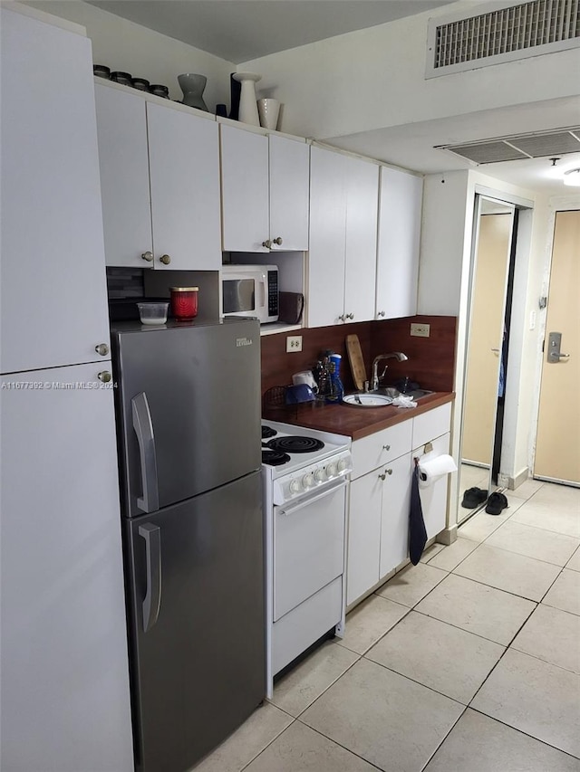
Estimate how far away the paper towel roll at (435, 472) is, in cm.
321.5
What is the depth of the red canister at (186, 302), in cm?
201.2
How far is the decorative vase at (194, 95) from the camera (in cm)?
220.5
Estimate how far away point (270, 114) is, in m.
2.473
